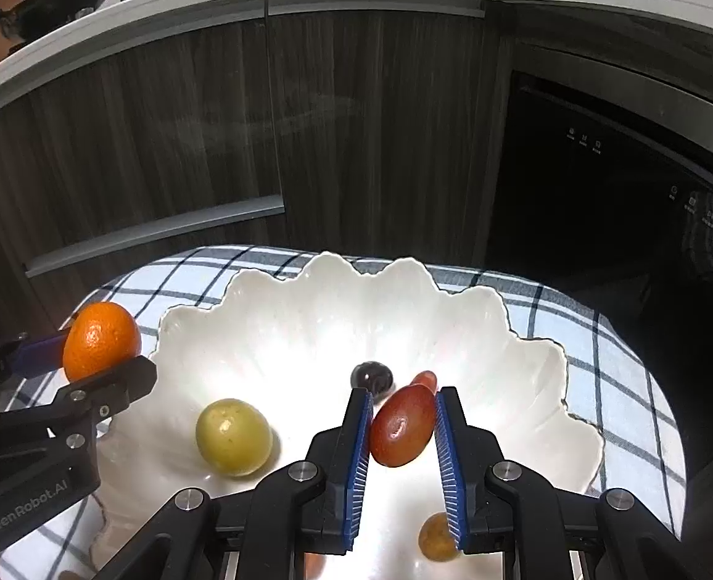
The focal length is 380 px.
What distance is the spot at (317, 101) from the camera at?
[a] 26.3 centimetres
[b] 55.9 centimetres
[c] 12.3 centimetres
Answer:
[b]
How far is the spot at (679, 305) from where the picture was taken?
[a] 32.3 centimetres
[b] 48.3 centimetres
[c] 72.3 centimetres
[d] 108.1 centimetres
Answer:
[a]
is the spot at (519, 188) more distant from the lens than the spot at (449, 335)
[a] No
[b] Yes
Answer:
[b]
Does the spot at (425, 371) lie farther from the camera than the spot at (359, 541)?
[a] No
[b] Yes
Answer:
[b]
